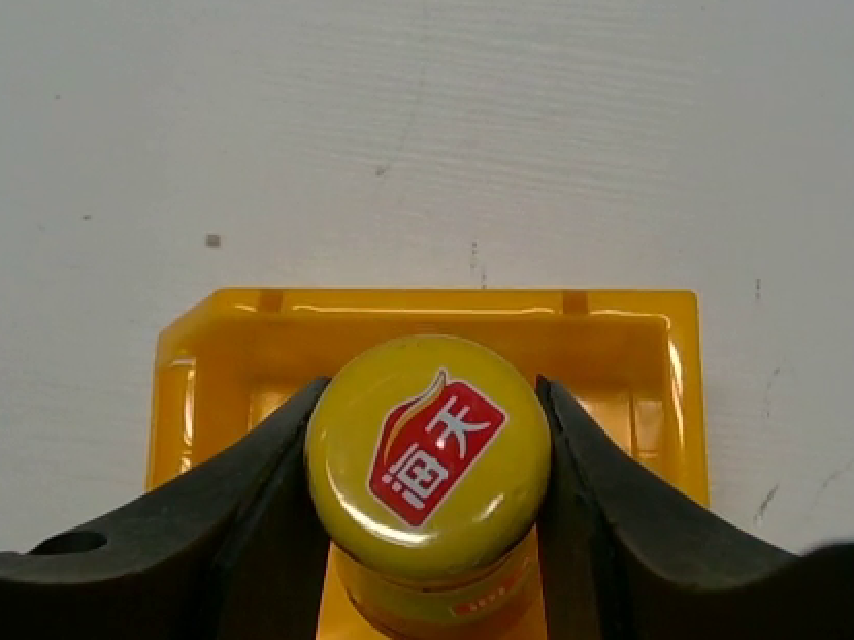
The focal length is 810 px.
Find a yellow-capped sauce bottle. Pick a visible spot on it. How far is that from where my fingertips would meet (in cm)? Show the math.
Where the fingertips would meet: at (438, 399), depth ~ 14.9 cm
Yellow-capped sauce bottle: at (428, 436), depth ~ 10.5 cm
Forward = object depth - fingertip depth = 10.5 - 14.9 = -4.4 cm
Right of the fingertips ~ 0.0 cm
Down from the fingertips ~ 0.0 cm
Total distance = sqrt(forward**2 + right**2 + down**2) = sqrt((-4.4)**2 + 0.0**2 + 0.0**2) = 4.4 cm
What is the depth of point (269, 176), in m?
0.334
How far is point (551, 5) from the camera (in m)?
0.349
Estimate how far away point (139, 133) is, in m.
0.343
